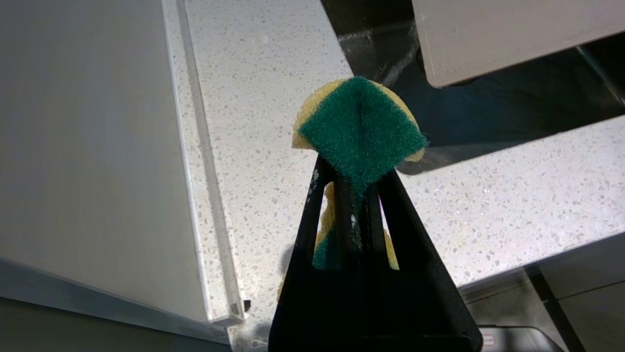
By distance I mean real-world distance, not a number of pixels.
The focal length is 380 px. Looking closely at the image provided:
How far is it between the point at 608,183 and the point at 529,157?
0.07m

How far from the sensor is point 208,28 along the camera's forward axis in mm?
430

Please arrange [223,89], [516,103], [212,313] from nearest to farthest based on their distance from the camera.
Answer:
[212,313] < [223,89] < [516,103]

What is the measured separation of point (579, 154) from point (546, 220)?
0.257ft

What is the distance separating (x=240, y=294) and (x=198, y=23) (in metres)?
0.31

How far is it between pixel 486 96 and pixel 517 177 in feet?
1.22

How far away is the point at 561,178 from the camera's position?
1.078 feet

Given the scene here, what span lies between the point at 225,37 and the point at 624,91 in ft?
2.21

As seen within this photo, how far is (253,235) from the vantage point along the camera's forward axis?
31.2cm

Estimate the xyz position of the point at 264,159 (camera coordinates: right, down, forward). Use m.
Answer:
(-0.043, -0.015, 0.344)

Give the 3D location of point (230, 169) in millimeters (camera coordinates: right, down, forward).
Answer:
(-73, -6, 341)

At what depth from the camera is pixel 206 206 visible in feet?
1.02

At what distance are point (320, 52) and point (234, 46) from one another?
0.10 metres

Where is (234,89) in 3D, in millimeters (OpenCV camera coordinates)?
(-80, -88, 385)

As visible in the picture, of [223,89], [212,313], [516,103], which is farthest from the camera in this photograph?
[516,103]

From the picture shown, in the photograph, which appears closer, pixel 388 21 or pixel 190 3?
pixel 190 3

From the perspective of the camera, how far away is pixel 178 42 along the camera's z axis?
1.173 ft

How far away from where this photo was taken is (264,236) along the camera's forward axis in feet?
1.02

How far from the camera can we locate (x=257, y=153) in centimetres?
34.7

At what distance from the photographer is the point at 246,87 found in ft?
1.27

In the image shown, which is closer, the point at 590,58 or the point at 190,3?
the point at 190,3

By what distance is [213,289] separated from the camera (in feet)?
0.92

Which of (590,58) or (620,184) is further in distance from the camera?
(590,58)
